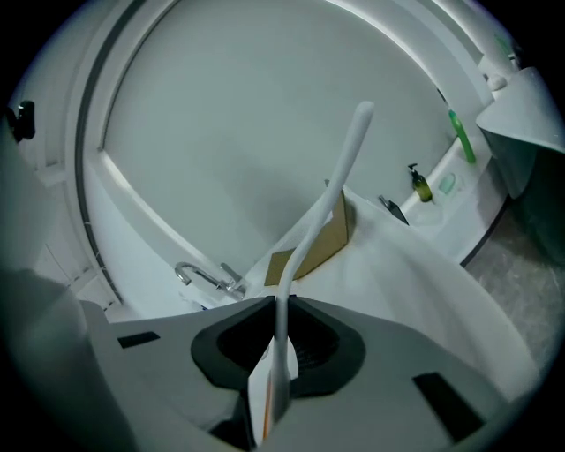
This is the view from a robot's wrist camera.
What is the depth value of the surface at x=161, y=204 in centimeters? 62 cm.
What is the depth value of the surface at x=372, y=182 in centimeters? 47 cm.
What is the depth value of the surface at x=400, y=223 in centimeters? 13 cm.
